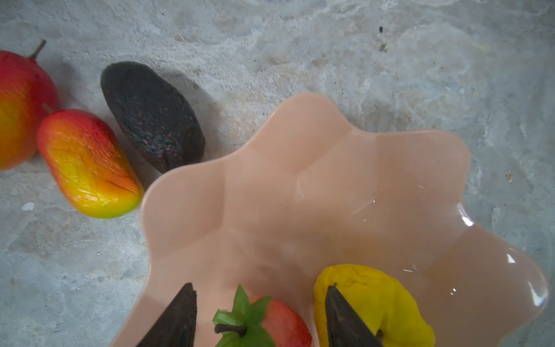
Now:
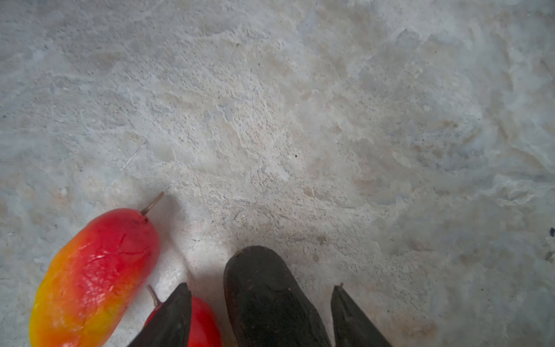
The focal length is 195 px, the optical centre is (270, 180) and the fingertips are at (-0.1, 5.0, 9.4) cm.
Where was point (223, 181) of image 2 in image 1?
[106, 44]
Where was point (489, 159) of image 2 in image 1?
out of view
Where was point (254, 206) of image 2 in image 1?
[136, 58]
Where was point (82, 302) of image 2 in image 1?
out of view
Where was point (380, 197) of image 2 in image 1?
[238, 31]
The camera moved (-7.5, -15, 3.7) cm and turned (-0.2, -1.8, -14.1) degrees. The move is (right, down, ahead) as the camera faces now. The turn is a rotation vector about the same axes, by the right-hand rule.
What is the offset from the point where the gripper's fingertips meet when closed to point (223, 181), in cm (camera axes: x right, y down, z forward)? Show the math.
Same point in image 1: (106, 44)
Lens distortion: small
Without the rotation = (106, 44) rotated by (0.2, 1.8, 14.1) degrees = (153, 12)
Disparity in y = 12 - 181 = -169 px
Pixels from centre = 12 - 180 = -168 px
Depth = (focal length * move down - pixels from centre * move ahead) / disparity = (195 * (-15) - (-168) * 3.7) / (-169) = (-2925 - (-621.6)) / (-169) = -2303.4 / (-169) = 13.6 cm
Right of the camera = (x - centre x) * depth / focal length = (223 - 270) * 13.6 / 195 = -3.3 cm
Down from the camera = (y - centre y) * depth / focal length = (181 - 180) * 13.6 / 195 = 0.1 cm
Offset = (right, down, depth) - fingertips = (-3.3, 0.1, 13.6) - (-0.1, 5.0, 9.4) = (-3.2, -4.9, 4.2) cm
Would the fingertips close on that exact spot? no
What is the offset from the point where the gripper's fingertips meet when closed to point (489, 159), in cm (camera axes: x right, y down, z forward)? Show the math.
Same point in image 1: out of view, so can't triangulate
Depth: about 15.8 cm
Right of the camera = (x - centre x) * depth / focal length = (489 - 270) * 15.8 / 195 = 17.7 cm
Down from the camera = (y - centre y) * depth / focal length = (159 - 180) * 15.8 / 195 = -1.7 cm
Offset = (right, down, depth) - fingertips = (17.7, -1.7, 15.8) - (-0.1, 5.0, 9.4) = (17.8, -6.7, 6.4) cm
Would the fingertips close on that exact spot? no
